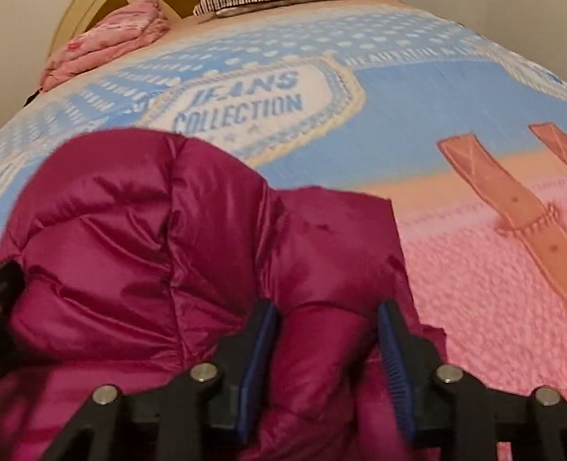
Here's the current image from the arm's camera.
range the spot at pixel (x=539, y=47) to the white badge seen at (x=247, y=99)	147.5 centimeters
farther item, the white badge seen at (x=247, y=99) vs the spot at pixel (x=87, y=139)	The white badge seen at (x=247, y=99)
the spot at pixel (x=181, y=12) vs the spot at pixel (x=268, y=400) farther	The spot at pixel (x=181, y=12)
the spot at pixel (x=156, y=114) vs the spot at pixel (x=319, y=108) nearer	The spot at pixel (x=319, y=108)
